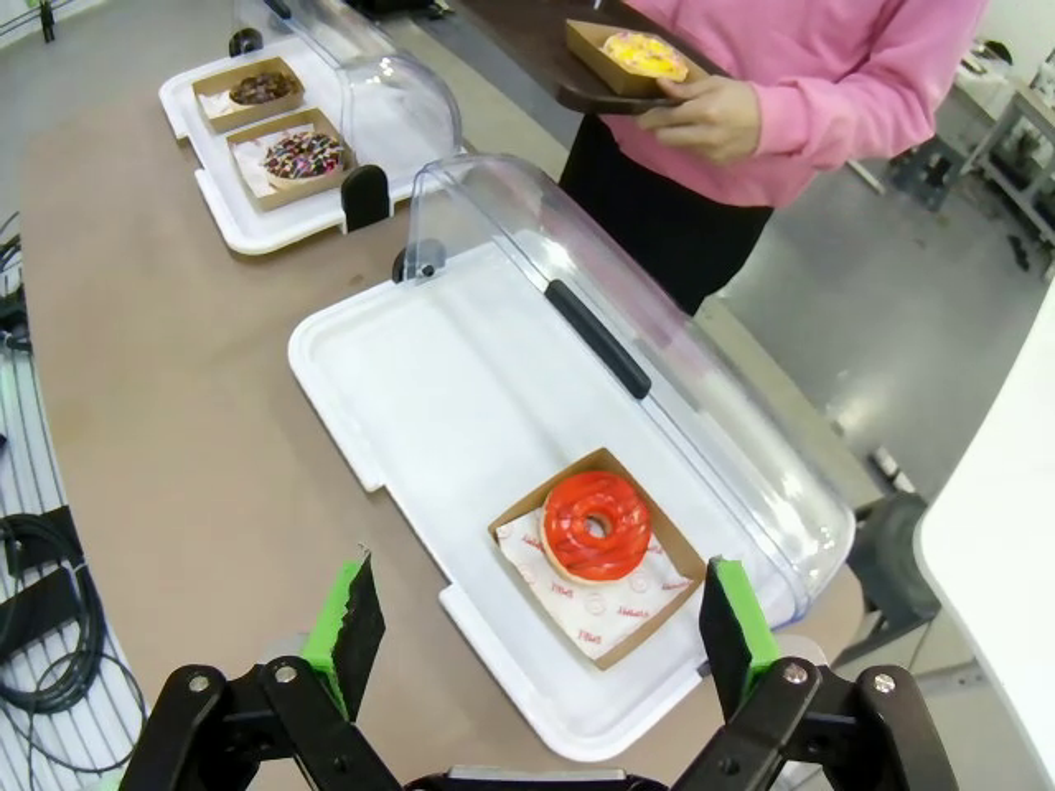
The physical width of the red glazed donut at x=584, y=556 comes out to 0.089 m.
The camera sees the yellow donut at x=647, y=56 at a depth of 0.463 m.
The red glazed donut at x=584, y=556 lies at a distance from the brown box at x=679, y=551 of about 0.087 m.
